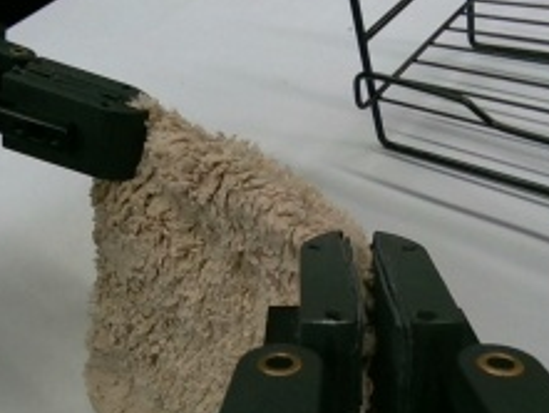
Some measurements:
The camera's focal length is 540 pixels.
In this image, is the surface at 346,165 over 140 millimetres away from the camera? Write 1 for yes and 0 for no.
1
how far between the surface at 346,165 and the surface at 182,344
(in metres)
0.165 metres.
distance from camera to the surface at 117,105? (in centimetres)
16.3 centimetres.
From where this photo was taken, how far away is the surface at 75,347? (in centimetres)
26.1 centimetres.
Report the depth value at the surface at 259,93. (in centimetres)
37.6 centimetres.
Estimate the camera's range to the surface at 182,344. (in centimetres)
16.2 centimetres.
